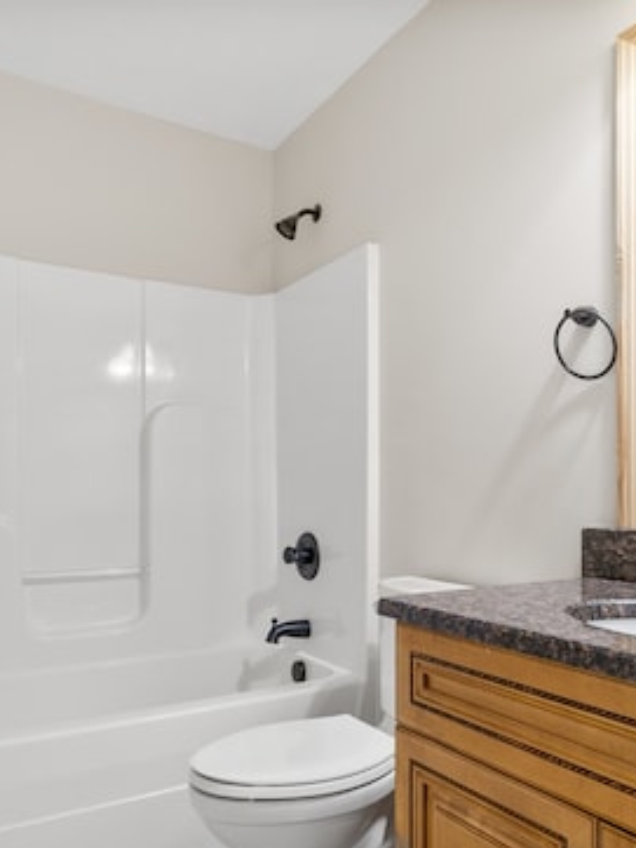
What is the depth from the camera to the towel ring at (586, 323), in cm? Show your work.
Edges: (586, 306), (586, 381)
Physical span across the view ≈ 17.1 cm
Apparent span = 381 − 306 = 75 px
Focal length ≈ 690 px
Depth = focal length × physical span / apparent span = 690 × 17.1 / 75 = 157.3 cm
